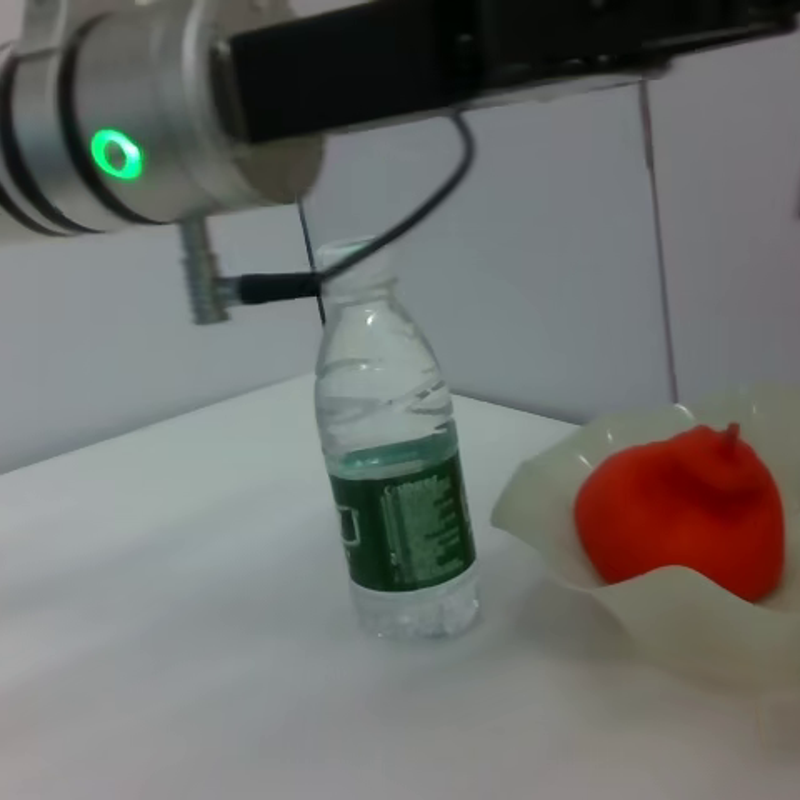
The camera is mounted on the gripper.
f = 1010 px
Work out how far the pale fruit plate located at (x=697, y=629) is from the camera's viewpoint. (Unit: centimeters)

35.9

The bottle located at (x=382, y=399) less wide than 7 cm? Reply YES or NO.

YES

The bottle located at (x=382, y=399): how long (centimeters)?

16.2

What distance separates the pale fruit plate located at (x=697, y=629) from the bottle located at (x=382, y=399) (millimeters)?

146

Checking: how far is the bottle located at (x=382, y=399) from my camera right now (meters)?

0.413

